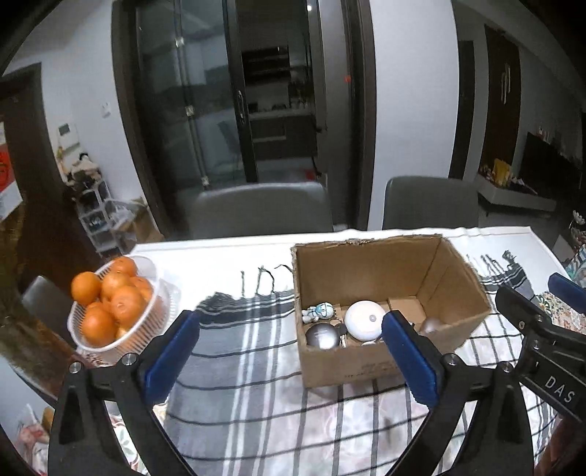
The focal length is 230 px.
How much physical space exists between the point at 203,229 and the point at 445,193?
721mm

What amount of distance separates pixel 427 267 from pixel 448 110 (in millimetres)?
1320

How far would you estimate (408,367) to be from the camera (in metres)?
0.078

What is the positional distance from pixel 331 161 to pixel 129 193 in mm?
1514

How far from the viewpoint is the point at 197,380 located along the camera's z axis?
29.2 centimetres

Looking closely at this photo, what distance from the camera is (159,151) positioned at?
127.8 cm

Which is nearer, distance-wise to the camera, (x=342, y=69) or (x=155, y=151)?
(x=342, y=69)

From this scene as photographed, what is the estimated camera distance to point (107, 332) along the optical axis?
0.261 m

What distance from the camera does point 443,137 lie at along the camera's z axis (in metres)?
1.061

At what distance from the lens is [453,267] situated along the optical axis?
0.261m

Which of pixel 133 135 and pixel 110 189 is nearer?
pixel 133 135

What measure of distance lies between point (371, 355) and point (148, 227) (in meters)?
1.728

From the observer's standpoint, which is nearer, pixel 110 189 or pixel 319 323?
pixel 319 323

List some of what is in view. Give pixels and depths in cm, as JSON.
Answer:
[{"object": "small blue-white figurine", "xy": [319, 312], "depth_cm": 34.4}, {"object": "silver round case", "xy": [322, 337], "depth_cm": 30.6}, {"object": "open cardboard box", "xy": [381, 363], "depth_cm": 21.8}, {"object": "white round lamp", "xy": [364, 319], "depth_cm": 32.1}]

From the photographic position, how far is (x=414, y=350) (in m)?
0.077

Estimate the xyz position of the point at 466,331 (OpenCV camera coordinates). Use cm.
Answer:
(21.0, 9.8, 19.4)

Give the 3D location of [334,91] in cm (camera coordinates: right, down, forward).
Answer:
(27.8, -99.7, 115.6)

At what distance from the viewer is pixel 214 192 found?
0.566 meters
